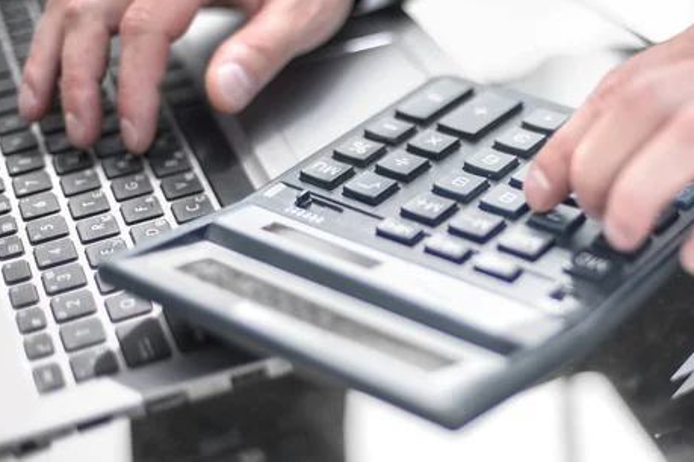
Q: Let me know the length of the dark gray calculator button near 433,100. Answer in millimetres.
A: 28 mm
Q: Of the dark gray calculator button near 433,100 and the calculator display screen near 313,311, which lies nearer to the camera?
A: the calculator display screen
Q: What length does the calculator near 419,258 have? Answer in millimetres.
A: 189 mm
